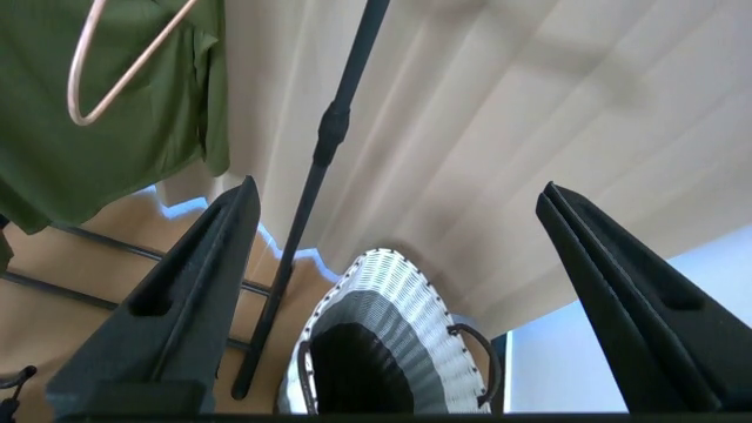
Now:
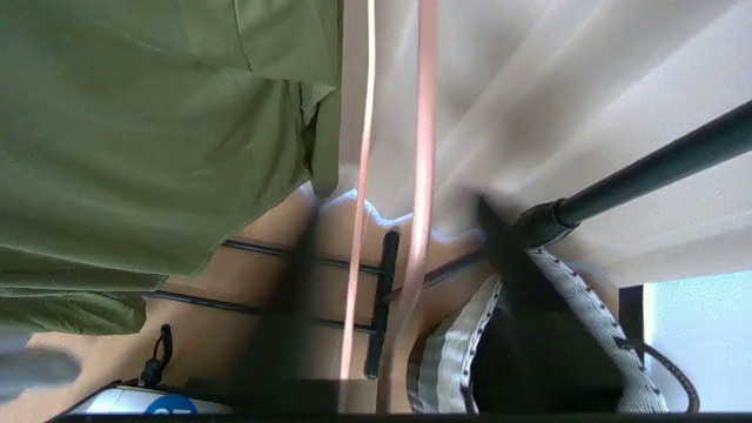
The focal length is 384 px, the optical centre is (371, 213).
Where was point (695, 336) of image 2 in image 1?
[542, 372]
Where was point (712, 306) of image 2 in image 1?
[554, 342]
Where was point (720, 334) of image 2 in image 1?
[559, 366]
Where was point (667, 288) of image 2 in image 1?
[525, 333]
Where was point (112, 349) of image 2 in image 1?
out of view
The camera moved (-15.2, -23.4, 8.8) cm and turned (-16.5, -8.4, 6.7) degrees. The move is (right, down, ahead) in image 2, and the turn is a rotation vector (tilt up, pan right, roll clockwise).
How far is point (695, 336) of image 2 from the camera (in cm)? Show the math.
Match in image 1: (542, 372)
Lens distortion: small
Corrected for the turn = (542, 372) rotated by (16.5, 8.4, -6.7) degrees = (612, 237)
Disparity in y = 237 - 336 = -99 px
Pixels from centre = 237 - 213 = 24 px
Depth = (focal length * move down - pixels from centre * move ahead) / disparity = (384 * (-23.4) - 24 * 8.8) / (-99) = (-8985.6 - 211.2) / (-99) = -9196.8 / (-99) = 92.9 cm
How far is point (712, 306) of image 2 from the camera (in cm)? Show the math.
Match in image 1: (554, 342)
Lens distortion: small
Corrected for the turn = (554, 342) rotated by (16.5, 8.4, -6.7) degrees = (626, 207)
Disparity in y = 207 - 306 = -99 px
Pixels from centre = 207 - 213 = -6 px
Depth = (focal length * move down - pixels from centre * move ahead) / disparity = (384 * (-23.4) - (-6) * 8.8) / (-99) = (-8985.6 - (-52.8)) / (-99) = -8932.8 / (-99) = 90.2 cm
